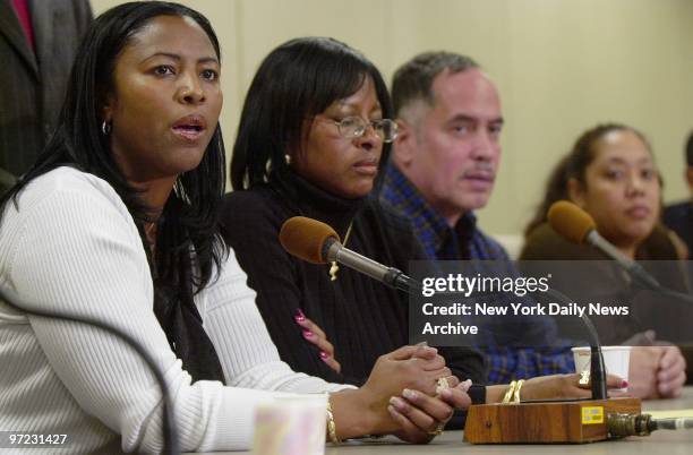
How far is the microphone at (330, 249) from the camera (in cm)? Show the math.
Edges: (279, 232), (417, 284)
Real span parallel to the image plane ≈ 21.4 cm
Apparent span = √((417 - 279)² + (284 - 232)²) = 147 px
Focal length ≈ 2500 px
Depth = focal length × real span / apparent span = 2500 × 21.4 / 147 = 363.9 cm
